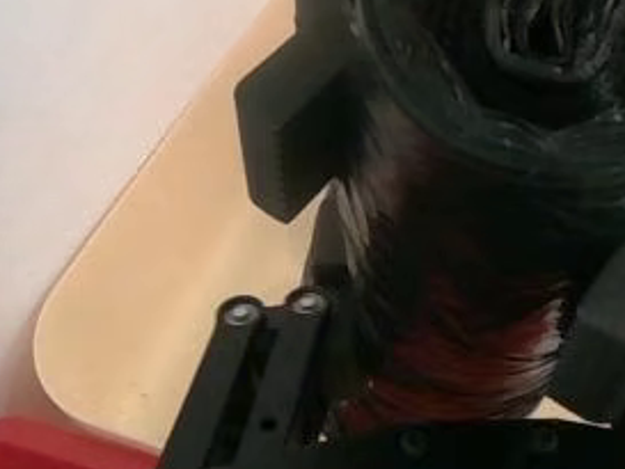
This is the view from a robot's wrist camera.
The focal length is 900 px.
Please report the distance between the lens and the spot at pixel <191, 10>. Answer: 40.4 cm
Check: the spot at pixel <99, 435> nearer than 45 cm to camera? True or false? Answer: true
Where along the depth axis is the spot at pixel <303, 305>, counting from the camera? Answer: 15.0 cm
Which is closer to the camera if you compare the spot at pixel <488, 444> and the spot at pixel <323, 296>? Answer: the spot at pixel <488, 444>
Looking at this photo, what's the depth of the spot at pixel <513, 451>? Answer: 11.3 cm
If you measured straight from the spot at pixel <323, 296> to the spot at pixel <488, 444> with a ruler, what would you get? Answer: 4.3 cm
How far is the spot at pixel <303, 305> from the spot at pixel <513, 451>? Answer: 4.8 cm
